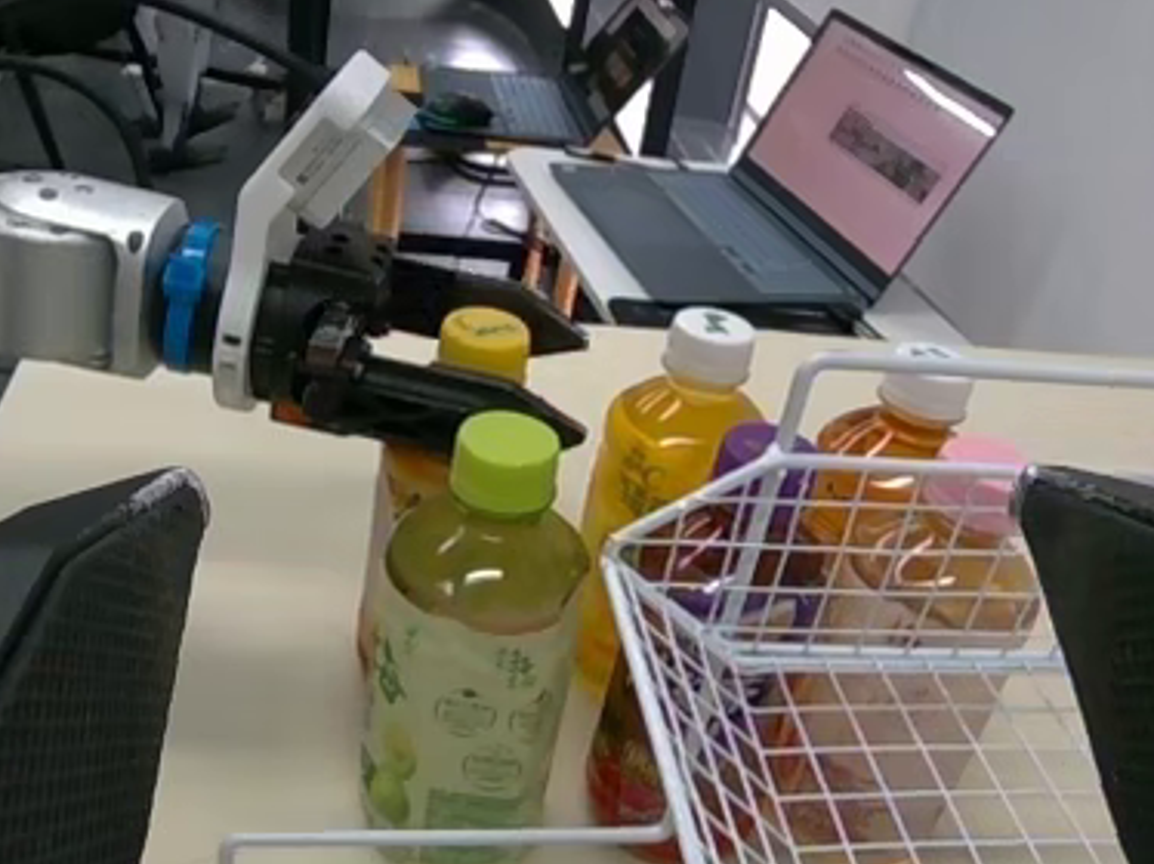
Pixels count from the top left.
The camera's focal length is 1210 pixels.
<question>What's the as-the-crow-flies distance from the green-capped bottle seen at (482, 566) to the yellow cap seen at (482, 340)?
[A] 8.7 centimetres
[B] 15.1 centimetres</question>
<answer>A</answer>
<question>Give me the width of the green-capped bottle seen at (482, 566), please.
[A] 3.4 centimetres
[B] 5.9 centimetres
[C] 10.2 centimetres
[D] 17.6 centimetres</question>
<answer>B</answer>
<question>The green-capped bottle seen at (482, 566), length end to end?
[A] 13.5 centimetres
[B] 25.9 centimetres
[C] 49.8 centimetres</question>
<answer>A</answer>
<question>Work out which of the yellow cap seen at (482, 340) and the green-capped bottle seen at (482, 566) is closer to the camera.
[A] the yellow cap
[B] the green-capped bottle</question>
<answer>B</answer>
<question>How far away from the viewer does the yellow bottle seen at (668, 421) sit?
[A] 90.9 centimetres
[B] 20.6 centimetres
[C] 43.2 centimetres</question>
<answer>C</answer>
